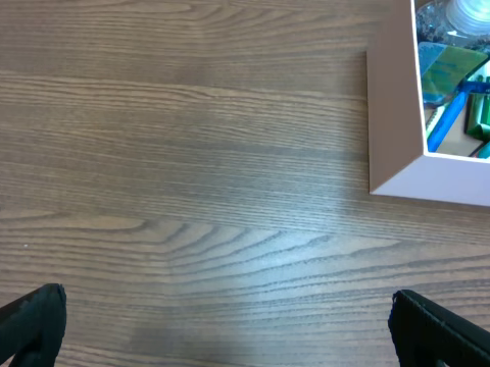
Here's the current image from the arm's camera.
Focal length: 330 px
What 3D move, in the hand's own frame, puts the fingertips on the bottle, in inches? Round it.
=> right: 7 inches, up: 3 inches, forward: 9 inches
